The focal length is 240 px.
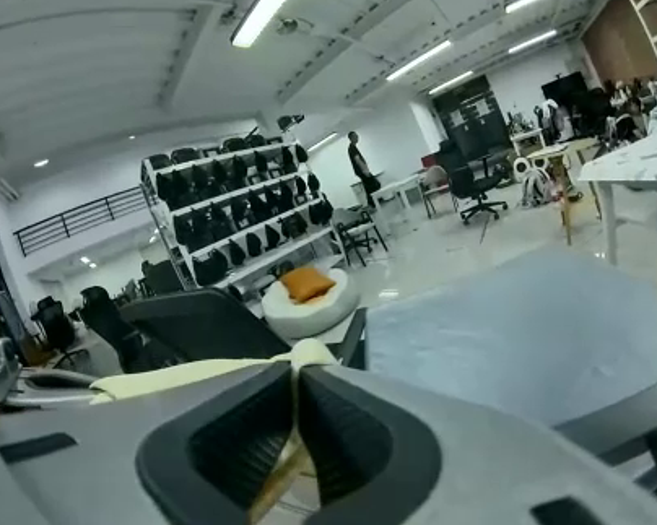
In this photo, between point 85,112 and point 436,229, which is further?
point 436,229

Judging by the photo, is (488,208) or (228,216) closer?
(228,216)

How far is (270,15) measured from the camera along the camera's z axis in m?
1.325

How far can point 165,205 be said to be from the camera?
186.3 cm

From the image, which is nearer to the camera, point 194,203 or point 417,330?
point 417,330

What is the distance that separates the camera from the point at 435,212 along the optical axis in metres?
4.284

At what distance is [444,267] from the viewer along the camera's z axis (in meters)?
2.353

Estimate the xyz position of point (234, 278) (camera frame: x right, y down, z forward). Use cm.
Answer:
(-91.2, 17.0, 228.8)

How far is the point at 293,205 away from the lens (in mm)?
2986

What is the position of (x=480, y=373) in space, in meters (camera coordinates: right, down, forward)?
(0.272, 0.197, 0.395)

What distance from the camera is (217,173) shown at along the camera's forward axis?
7.403 feet

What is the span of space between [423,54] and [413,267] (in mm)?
3212

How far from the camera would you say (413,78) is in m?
3.864

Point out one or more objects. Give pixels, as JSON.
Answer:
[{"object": "cloth", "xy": [176, 381]}]

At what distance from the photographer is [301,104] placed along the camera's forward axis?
3659mm

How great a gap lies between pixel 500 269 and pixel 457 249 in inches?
82.88

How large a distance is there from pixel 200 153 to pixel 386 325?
2602mm

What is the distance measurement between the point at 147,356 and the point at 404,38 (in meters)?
5.242
